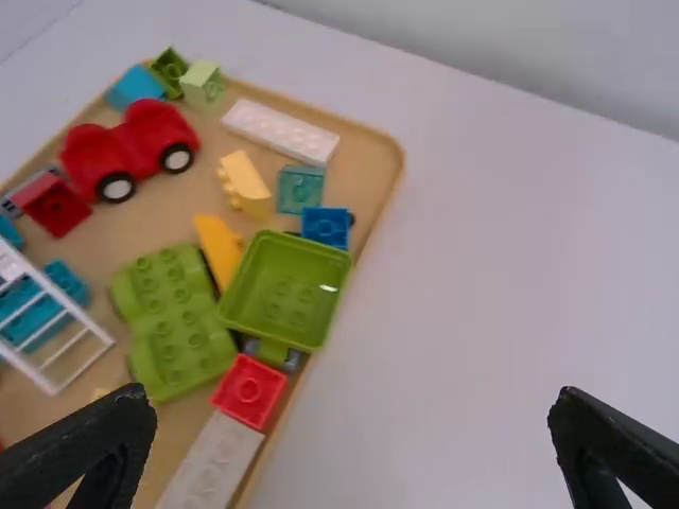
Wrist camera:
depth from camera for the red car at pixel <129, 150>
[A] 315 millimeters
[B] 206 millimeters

A

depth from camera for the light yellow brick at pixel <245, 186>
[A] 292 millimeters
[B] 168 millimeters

A

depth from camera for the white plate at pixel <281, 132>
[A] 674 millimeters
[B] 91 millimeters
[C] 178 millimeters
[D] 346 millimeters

D

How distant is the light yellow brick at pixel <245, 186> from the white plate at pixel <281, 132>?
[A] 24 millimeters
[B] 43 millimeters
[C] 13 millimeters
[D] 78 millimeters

D

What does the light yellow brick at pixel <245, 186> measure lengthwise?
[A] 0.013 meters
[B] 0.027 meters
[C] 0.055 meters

C

